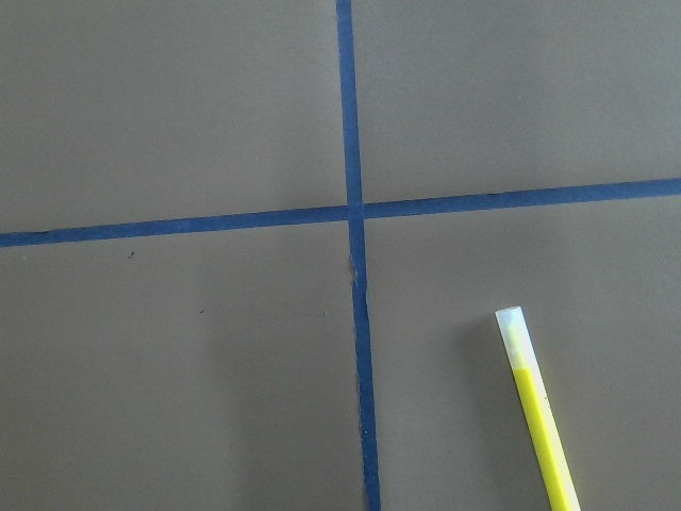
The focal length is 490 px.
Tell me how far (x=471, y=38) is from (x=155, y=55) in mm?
219

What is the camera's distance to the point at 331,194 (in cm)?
32.9

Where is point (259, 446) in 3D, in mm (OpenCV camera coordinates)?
(-56, 130, 331)

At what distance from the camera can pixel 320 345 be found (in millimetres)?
327

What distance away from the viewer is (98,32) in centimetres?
35.6

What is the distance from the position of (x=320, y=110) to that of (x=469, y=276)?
14.8 centimetres

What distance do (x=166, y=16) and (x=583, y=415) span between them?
1.268 ft

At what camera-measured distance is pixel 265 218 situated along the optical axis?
334 mm

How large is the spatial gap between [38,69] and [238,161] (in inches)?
6.71

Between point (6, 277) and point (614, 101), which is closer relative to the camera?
point (614, 101)

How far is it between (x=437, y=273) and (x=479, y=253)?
29 mm

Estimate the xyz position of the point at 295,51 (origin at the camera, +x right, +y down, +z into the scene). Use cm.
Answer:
(-3.2, -13.8, 33.6)

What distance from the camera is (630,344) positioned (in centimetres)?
30.2

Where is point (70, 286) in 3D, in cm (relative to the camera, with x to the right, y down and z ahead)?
(-19.4, 2.4, 35.3)

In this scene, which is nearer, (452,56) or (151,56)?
(452,56)

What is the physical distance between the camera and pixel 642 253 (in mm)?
302

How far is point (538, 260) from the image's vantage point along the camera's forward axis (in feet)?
1.018

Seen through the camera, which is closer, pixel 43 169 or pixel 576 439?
pixel 576 439

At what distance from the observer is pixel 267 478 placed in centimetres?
32.9

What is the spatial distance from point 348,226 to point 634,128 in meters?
0.189

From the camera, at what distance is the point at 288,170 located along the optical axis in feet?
1.095
